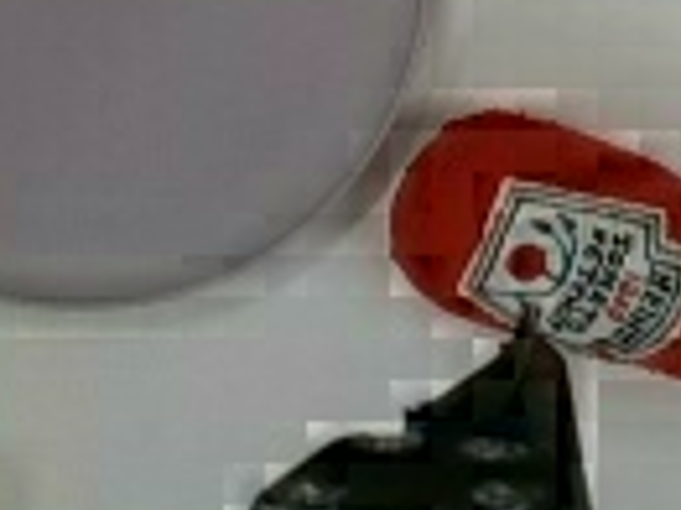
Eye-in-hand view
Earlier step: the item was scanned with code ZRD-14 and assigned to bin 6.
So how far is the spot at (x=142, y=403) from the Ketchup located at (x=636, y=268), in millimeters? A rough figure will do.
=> 183 millimetres
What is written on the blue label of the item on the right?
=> The label is white, not blue.
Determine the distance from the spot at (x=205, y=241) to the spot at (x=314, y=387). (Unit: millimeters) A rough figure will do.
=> 66 millimetres
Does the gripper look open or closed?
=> It looks closed.
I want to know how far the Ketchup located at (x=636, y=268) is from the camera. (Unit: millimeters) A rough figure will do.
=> 527 millimetres
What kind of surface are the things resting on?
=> A plain, whitish surface.
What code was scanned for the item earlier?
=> ZRD-14
